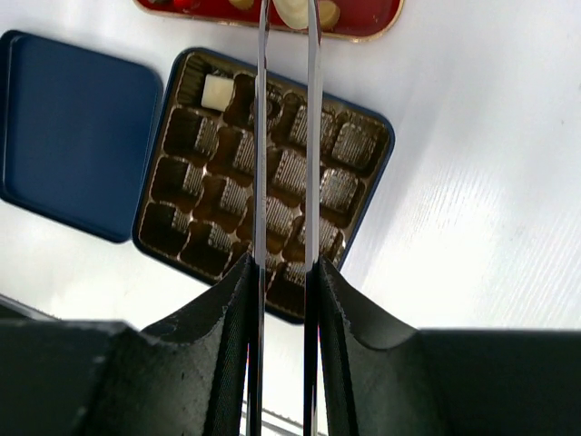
Is the red tray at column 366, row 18 left or right of the robot hand? Answer: Right
Please estimate the fingertips' distance from the blue lid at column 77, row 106. A rough figure will do. Answer: Approximately 34 centimetres
Along the approach vector, what's the offset from the TCP to the red tray? A rough figure will do. Answer: Approximately 23 centimetres
